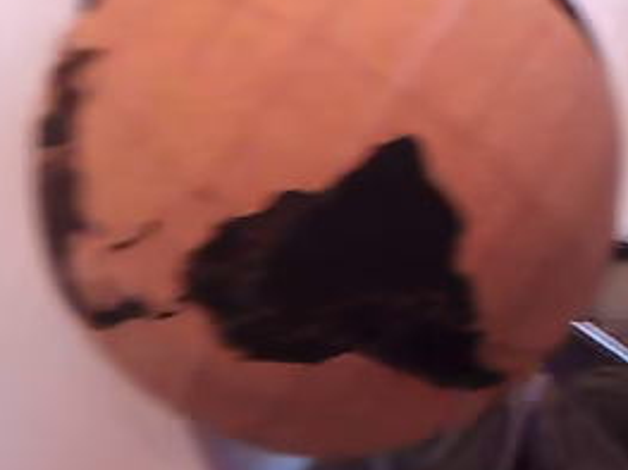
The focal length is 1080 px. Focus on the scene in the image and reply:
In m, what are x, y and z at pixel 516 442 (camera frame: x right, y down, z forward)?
(0.021, 0.022, 0.114)

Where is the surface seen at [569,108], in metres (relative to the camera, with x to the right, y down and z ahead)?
(0.099, -0.049, 0.412)

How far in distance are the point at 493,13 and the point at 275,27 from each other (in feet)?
0.267

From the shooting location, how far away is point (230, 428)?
1.455ft

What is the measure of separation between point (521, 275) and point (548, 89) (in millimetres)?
72

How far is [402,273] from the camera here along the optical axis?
1.269ft

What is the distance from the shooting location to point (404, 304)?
391mm

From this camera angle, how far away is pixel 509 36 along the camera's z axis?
0.397 meters

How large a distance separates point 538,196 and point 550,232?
0.055ft

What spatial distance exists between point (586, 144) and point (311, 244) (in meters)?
0.121

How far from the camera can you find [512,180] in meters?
0.394

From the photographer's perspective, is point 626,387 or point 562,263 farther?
point 626,387

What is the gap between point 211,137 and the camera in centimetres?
38.5

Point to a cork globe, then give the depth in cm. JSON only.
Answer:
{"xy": [335, 161], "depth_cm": 37.7}

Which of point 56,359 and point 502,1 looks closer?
point 502,1

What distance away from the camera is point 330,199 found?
14.89 inches

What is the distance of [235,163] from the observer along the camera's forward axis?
0.382 m

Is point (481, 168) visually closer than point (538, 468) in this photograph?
No
